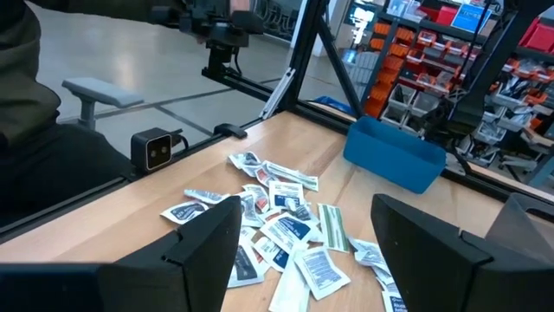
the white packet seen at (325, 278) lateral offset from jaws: Right: 4.0 cm
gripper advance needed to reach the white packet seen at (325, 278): 14.0 cm
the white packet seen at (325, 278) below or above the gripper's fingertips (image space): Below
